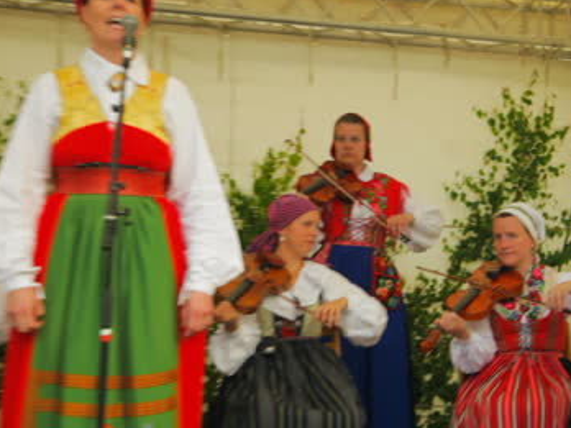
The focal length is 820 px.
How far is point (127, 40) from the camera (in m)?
1.92
